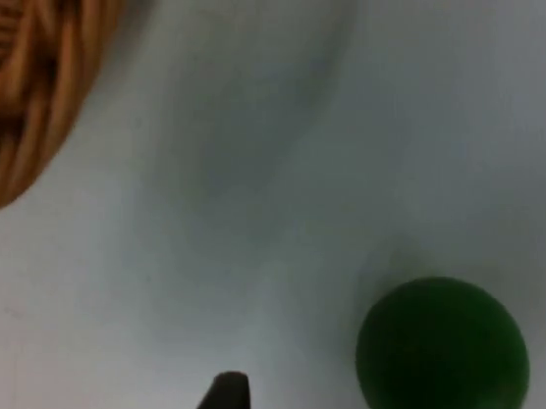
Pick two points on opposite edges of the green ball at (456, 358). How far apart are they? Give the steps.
Real size ≈ 4.0 cm
Edge pixels: (362, 390), (521, 337)
Size in the image = √((521 - 362)² + (390 - 337)²) = 168 px
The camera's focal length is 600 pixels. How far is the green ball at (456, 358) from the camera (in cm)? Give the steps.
Depth = focal length · real size / size in the image = 600 · 4.0 / 168 = 14.3 cm
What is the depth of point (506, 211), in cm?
17.1
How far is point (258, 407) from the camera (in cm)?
17.1
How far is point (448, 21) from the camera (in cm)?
16.4
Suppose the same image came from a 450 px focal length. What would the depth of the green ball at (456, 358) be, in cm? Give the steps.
Depth = focal length · real size / size in the image = 450 · 4.0 / 168 = 10.7 cm
